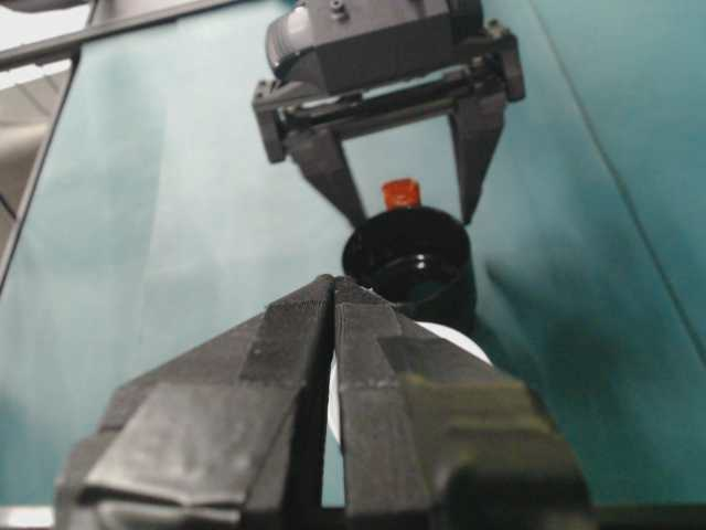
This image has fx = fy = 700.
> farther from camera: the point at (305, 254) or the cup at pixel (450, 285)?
The point at (305, 254).
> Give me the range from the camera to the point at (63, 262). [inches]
Depth: 21.4 inches.
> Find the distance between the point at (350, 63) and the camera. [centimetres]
It's 29.0 centimetres away.
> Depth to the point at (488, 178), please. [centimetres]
About 49.7 centimetres.
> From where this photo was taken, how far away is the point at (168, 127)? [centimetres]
63.6 centimetres, roughly.
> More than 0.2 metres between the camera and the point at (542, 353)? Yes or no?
Yes.
